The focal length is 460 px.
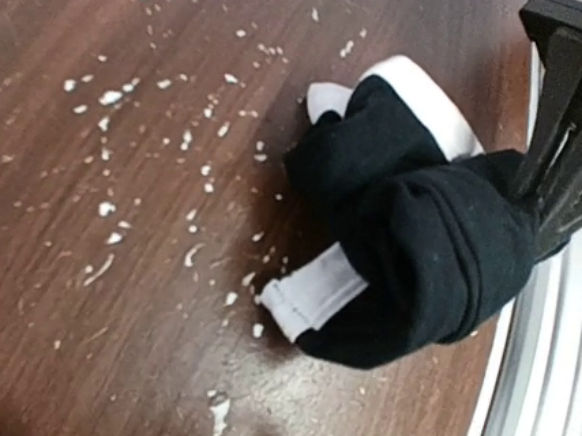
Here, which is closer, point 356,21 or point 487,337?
point 487,337

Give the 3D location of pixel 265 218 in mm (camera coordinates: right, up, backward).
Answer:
(-9, 0, -155)

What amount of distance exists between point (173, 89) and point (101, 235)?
59mm

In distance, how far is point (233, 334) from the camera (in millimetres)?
138

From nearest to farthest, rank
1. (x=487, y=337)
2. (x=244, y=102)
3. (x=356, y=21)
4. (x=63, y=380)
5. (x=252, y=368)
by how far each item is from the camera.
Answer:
(x=63, y=380) → (x=252, y=368) → (x=244, y=102) → (x=487, y=337) → (x=356, y=21)

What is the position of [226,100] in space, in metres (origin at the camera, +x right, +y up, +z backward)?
(-0.023, 0.043, -0.162)

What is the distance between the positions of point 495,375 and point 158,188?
162 millimetres

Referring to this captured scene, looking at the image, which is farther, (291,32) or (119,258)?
(291,32)

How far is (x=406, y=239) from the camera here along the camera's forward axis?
115 millimetres

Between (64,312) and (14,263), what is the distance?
0.021 meters

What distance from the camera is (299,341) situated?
0.137 meters

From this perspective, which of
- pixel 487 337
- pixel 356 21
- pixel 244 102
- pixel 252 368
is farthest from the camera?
pixel 356 21

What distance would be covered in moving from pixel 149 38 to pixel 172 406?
12.8 cm

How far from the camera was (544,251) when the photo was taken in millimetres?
151

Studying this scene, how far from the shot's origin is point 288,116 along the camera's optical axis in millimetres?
172

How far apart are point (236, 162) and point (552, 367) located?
0.188m

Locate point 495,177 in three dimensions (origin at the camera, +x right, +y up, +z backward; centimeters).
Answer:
(7.3, 1.5, -15.3)

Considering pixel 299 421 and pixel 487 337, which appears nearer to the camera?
pixel 299 421

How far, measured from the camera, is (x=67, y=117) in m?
0.135

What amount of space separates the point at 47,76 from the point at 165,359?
0.332ft

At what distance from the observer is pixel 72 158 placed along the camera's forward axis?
13.2 centimetres

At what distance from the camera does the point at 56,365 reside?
0.112 metres

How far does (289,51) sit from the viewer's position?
0.183 metres
